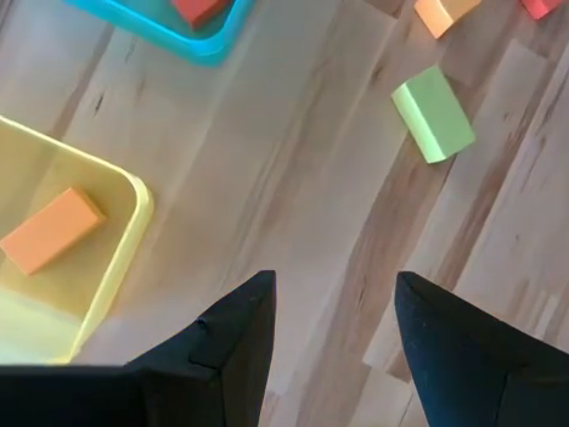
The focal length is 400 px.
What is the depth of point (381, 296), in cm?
30.3
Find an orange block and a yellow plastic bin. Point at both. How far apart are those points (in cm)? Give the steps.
Orange block: at (69, 218), depth: about 26.0 cm
Yellow plastic bin: at (16, 318), depth: about 27.3 cm
Gap in the image plane: about 8.4 cm
Depth gap = 27.3 - 26.0 = 1.3 cm
Distance = sqrt(gap in the image plane^2 + depth gap^2) = sqrt(8.4^2 + 1.3^2) = 8.5 cm
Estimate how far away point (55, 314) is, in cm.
27.7
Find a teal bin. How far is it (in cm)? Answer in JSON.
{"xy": [151, 22], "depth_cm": 21.6}
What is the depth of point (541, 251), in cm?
31.6
